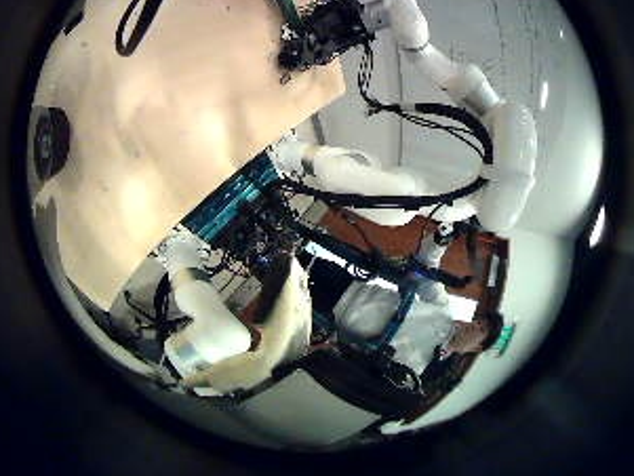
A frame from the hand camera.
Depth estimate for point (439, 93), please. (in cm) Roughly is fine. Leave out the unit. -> 50
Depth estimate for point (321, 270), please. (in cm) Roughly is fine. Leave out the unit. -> 92
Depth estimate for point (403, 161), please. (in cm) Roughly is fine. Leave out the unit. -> 111
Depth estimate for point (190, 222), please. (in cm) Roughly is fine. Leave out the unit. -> 37
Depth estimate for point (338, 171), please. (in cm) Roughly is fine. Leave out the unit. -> 30
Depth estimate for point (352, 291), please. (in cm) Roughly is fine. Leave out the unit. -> 74
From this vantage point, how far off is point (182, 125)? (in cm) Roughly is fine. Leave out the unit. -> 20
